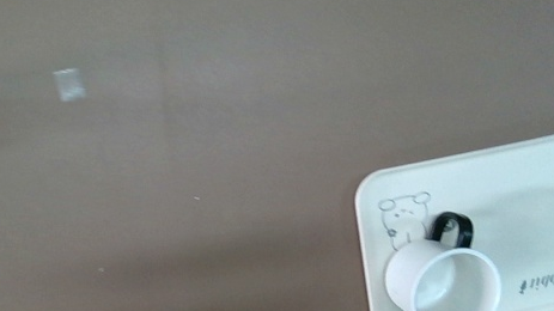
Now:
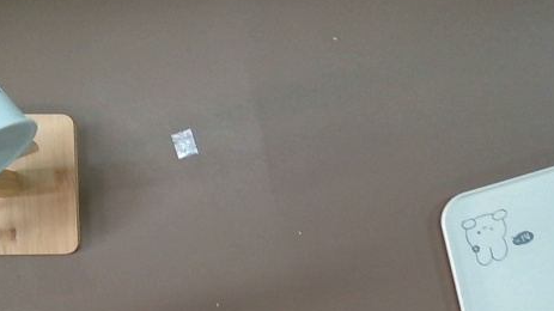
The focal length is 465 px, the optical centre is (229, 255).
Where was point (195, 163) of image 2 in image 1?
[81, 108]
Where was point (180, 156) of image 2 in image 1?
[64, 98]
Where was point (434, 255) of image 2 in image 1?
[345, 235]
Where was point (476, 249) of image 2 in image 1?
[392, 233]
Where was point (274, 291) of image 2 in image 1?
[164, 259]
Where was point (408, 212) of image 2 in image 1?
[320, 185]
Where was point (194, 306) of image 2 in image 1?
[74, 269]
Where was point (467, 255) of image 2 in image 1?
[381, 238]
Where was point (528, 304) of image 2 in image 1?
[440, 297]
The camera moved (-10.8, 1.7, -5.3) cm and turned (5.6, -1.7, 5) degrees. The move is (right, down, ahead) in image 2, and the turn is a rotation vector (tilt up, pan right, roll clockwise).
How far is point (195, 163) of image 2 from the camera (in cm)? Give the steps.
In image 1: (81, 108)
Lens distortion: small
With the camera's turn undone = (81, 108) rotated by (-5.6, 1.7, -5) degrees = (90, 170)
Shift in x = 90 - 195 = -105 px
Pixels from centre = 90 - 229 = -139 px
Depth = (focal length × move right - pixels from centre × move ahead) / shift = (465 × (-10.8) - (-139) × (-5.3)) / (-105) = (-5022 - 736.7) / (-105) = -5758.7 / (-105) = 54.8 cm
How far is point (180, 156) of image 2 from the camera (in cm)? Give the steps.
In image 1: (64, 98)
Lens distortion: small
With the camera's turn undone = (64, 98) rotated by (-5.6, 1.7, -5) degrees = (73, 162)
Shift in x = 73 - 180 = -107 px
Pixels from centre = 73 - 229 = -156 px
Depth = (focal length × move right - pixels from centre × move ahead) / shift = (465 × (-10.8) - (-156) × (-5.3)) / (-107) = (-5022 - 826.8) / (-107) = -5848.8 / (-107) = 54.7 cm
